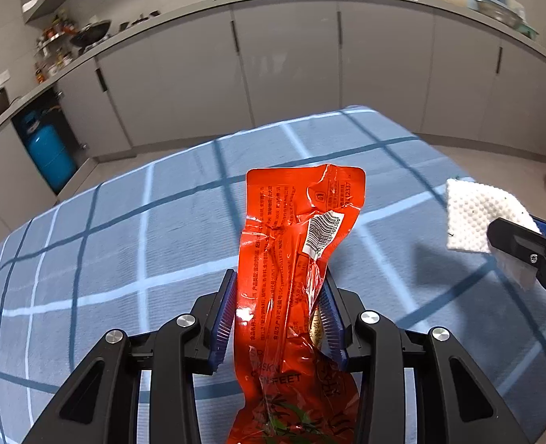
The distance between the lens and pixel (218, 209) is 25cm.
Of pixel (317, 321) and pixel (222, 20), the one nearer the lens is pixel (317, 321).
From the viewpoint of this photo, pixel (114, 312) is 19cm away.
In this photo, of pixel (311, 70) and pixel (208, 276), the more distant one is pixel (311, 70).
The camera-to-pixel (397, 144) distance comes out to 29cm.
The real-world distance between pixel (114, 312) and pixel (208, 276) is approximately 10cm.
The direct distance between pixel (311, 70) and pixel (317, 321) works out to 105cm.
